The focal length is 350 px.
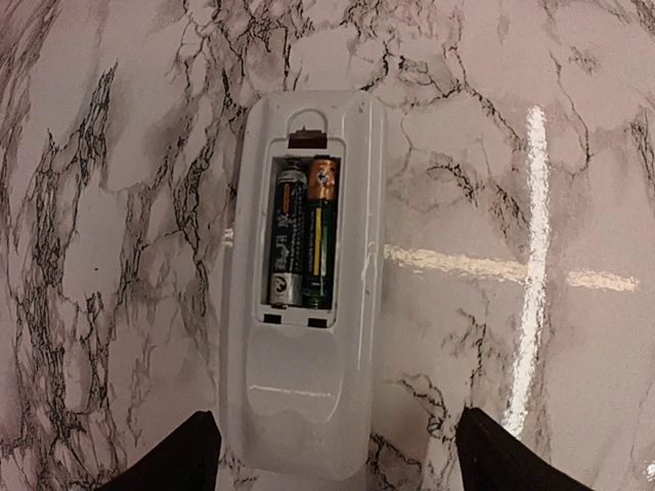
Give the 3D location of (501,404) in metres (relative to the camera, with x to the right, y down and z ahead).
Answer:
(0.062, 0.056, 0.109)

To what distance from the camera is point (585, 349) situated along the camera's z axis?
0.106 metres

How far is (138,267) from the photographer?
0.129 meters

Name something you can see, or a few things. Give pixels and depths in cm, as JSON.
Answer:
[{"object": "batteries", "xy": [302, 246], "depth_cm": 10.1}, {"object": "remote control", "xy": [307, 399], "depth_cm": 9.6}]

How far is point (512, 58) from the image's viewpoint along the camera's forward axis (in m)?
0.118

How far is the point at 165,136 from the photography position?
0.436 feet

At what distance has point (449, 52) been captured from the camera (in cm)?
12.2

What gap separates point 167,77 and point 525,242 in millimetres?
170

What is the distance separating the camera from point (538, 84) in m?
0.116

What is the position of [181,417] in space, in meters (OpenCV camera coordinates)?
(-0.063, 0.068, 0.122)

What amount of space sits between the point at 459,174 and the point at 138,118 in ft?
0.467

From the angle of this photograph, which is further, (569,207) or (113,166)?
(113,166)

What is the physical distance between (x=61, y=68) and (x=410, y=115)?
0.699 feet

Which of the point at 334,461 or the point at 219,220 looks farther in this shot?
the point at 219,220

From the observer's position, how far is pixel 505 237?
0.373 feet

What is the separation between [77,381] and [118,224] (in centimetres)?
8.2

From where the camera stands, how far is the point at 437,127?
0.120m
